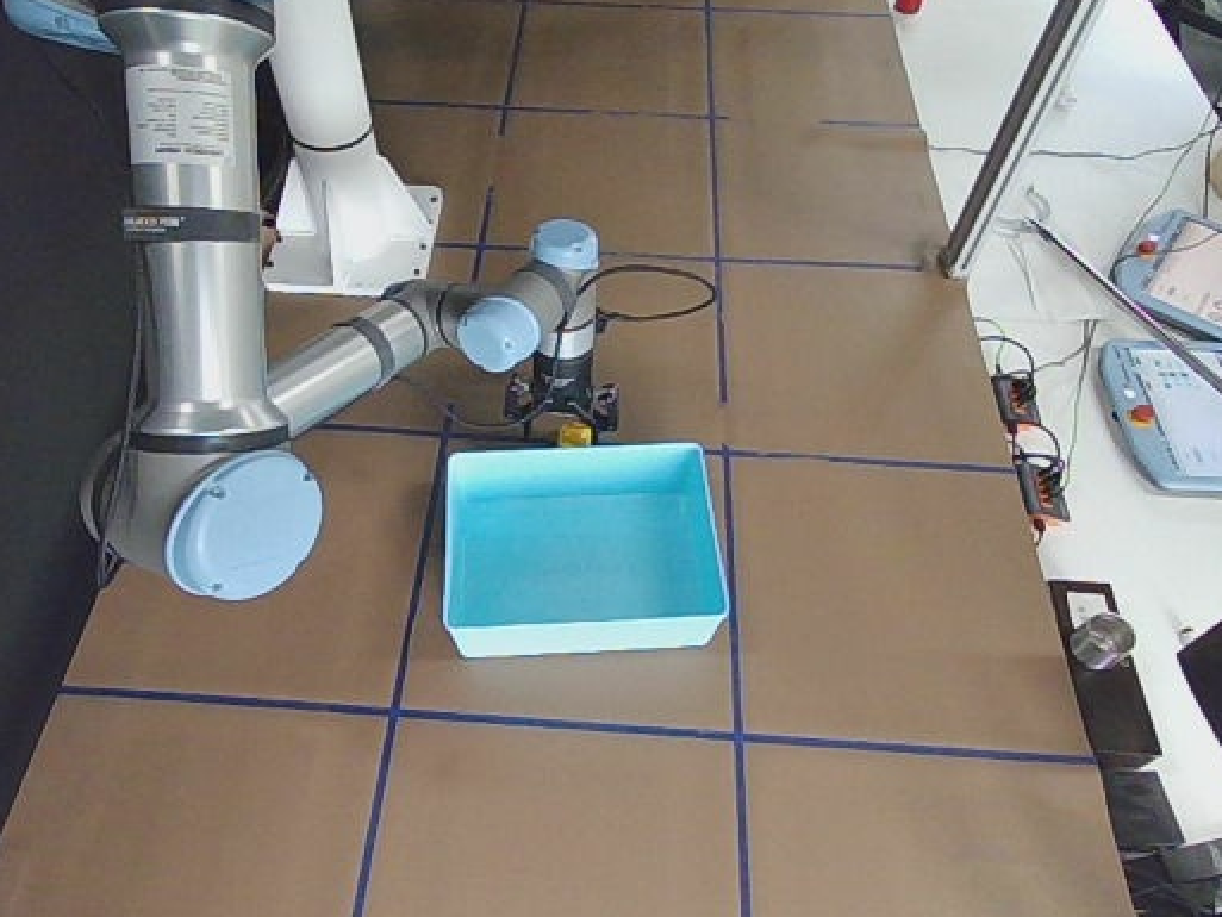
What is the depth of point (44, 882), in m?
0.920
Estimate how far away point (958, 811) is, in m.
0.959
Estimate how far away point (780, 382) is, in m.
1.313
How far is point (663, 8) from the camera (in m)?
1.945
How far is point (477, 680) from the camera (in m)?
1.045
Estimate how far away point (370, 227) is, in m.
1.415
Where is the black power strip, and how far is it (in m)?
(1039, 479), 1.287 m
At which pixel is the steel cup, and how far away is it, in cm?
(1101, 641), 108.6 cm
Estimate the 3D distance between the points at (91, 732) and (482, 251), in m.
0.915
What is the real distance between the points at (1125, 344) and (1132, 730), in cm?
71.5
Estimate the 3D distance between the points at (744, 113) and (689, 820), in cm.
132.5
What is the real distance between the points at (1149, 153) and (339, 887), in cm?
200.8
